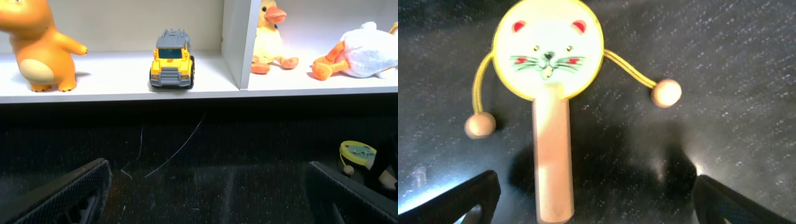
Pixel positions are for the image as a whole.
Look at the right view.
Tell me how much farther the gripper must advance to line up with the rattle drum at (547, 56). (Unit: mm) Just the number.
7
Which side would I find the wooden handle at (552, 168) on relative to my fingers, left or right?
left
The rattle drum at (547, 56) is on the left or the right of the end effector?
left
